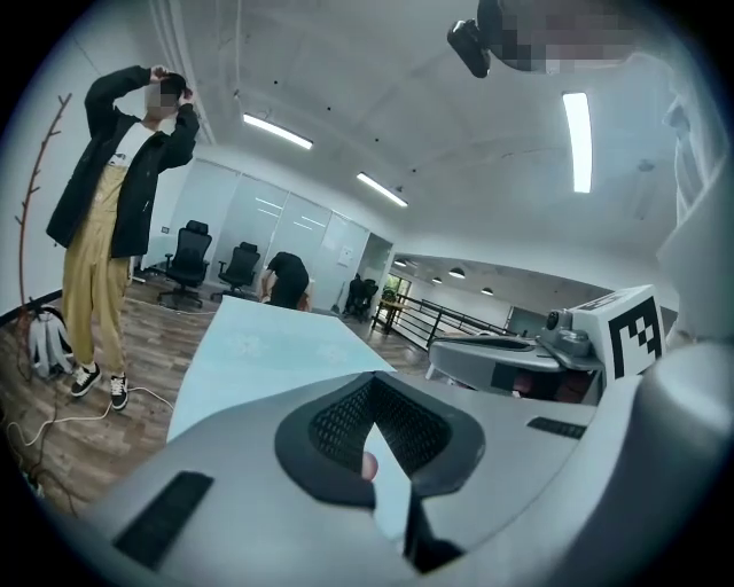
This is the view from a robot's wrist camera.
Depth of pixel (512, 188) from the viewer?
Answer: 225 centimeters.
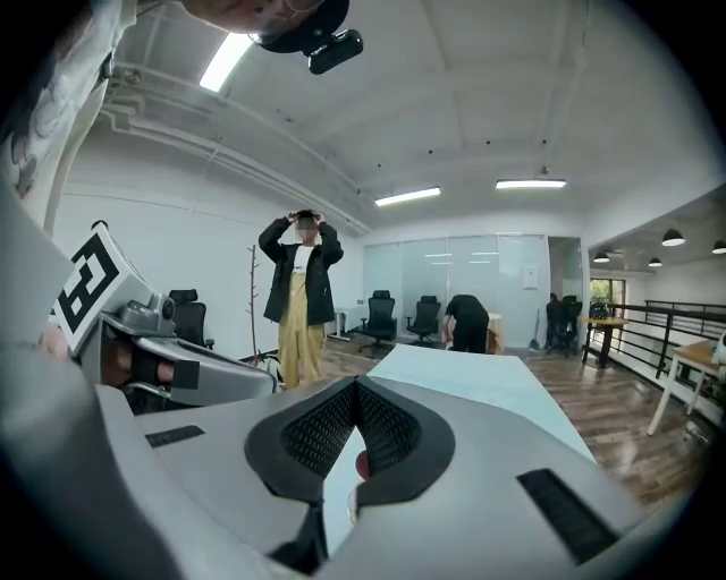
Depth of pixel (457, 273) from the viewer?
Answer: 324 centimeters.
